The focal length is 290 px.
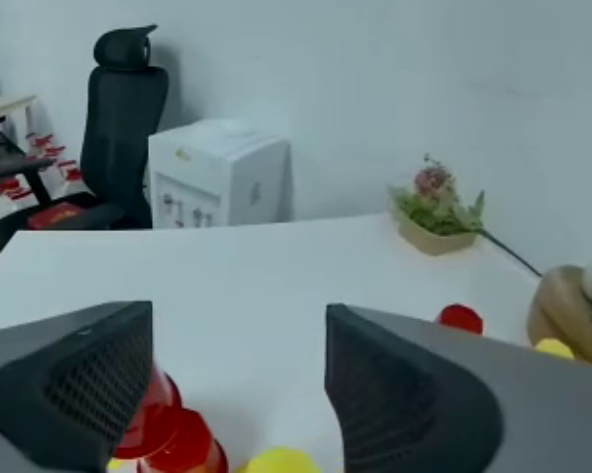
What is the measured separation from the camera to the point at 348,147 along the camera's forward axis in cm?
79.4

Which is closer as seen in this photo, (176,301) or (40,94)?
(176,301)

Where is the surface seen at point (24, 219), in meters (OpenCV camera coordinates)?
(-1.033, -0.004, 0.862)

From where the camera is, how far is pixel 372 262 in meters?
0.52

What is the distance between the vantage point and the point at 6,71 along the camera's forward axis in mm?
1859

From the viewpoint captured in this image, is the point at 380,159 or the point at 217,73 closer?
the point at 380,159

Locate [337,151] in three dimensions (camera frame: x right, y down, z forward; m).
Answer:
(0.120, -0.235, 0.814)

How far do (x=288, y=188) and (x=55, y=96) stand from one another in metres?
1.88

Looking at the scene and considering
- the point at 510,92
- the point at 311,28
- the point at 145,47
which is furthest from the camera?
the point at 145,47

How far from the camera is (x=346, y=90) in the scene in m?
0.72

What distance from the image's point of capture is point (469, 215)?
531mm

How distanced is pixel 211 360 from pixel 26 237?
0.40m

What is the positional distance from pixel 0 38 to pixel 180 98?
10.415 ft

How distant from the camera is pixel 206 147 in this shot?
666mm

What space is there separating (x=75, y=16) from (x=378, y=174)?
1.81m

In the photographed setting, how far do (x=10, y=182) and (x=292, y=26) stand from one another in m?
1.45

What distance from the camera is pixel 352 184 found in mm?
839

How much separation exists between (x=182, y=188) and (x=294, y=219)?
39.5 cm

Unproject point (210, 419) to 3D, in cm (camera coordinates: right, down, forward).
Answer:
(-7.5, 18.0, 27.0)

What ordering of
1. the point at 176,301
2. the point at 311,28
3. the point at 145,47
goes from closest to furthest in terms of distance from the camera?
1. the point at 176,301
2. the point at 311,28
3. the point at 145,47

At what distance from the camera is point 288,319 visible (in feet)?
1.29

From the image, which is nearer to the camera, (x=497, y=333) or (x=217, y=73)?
(x=497, y=333)

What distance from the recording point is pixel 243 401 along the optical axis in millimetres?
293
